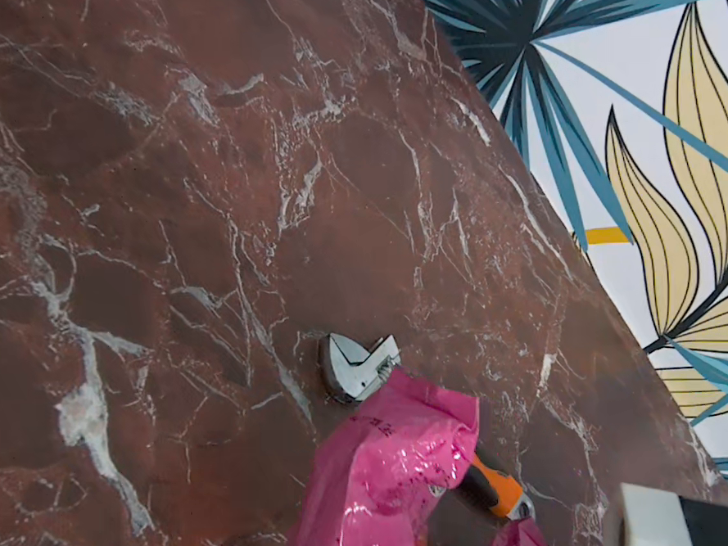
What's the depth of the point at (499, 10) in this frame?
533 mm from the camera.
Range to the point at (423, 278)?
412 mm or so.
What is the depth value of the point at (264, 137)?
The camera is 346 mm from the point at (264, 137).
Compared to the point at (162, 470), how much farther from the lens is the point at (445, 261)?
Depth difference is 194 mm.
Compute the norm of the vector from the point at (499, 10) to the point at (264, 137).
Straight line: 303 mm.
